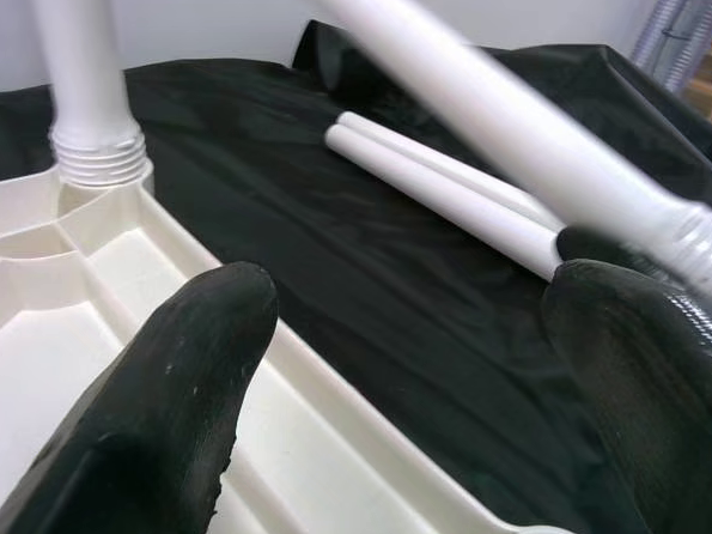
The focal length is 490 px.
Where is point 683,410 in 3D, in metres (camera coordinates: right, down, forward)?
(0.043, 0.019, 0.062)

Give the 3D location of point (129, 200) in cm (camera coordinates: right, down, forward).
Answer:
(-15.0, -4.4, 32.5)

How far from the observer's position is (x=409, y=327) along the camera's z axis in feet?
1.09

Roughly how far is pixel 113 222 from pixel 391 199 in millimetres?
242

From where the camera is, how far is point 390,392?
0.28 metres

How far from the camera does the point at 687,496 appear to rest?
0.06m

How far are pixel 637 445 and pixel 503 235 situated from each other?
338mm

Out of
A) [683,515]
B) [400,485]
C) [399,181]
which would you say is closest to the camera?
[683,515]

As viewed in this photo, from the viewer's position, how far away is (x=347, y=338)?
12.30 inches

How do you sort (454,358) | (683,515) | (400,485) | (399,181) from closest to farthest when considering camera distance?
1. (683,515)
2. (400,485)
3. (454,358)
4. (399,181)

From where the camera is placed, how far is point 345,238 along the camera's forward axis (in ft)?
1.31

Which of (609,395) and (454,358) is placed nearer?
(609,395)

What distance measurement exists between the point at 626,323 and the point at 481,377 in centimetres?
24.2

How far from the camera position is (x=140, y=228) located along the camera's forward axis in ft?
1.10

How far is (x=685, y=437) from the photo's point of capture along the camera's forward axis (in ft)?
0.20

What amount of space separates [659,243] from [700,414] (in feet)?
0.39

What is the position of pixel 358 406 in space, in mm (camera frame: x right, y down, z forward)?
(1, 68, 237)

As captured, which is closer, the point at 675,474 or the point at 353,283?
the point at 675,474

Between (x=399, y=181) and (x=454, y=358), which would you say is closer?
(x=454, y=358)

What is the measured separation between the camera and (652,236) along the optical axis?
15.9cm

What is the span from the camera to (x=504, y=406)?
0.29 m

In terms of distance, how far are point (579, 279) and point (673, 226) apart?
97 mm

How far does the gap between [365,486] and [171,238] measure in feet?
0.63
